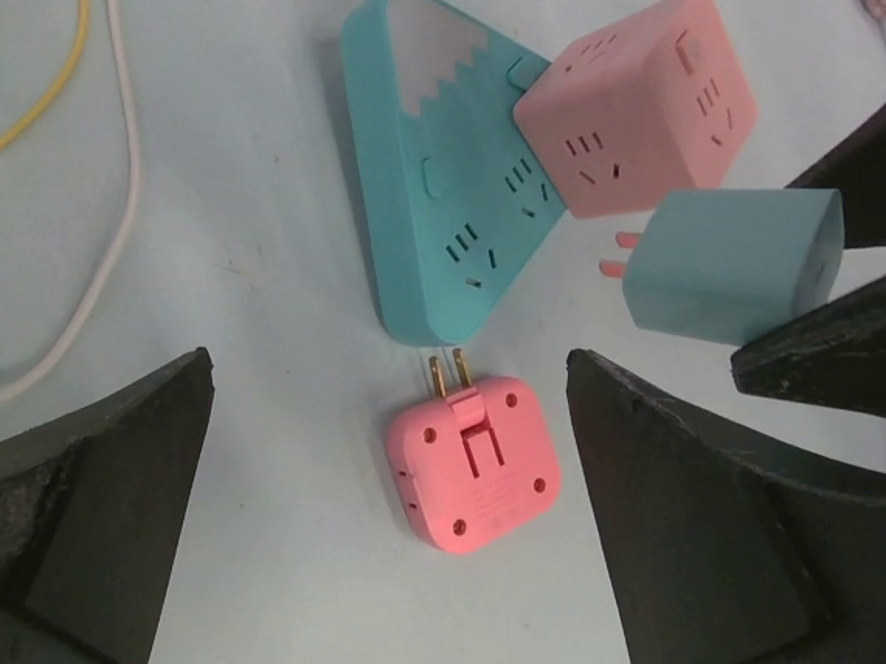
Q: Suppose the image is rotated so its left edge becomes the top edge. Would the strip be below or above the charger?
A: Above.
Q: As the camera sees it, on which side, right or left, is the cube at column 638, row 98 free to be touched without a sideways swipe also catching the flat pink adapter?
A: Right.
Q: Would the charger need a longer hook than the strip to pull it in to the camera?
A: No.
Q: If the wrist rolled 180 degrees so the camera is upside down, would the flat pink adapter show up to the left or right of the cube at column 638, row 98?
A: Right.
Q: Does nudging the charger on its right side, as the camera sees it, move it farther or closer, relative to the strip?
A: Closer.
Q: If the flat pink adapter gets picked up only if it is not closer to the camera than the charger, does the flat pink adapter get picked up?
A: Yes.
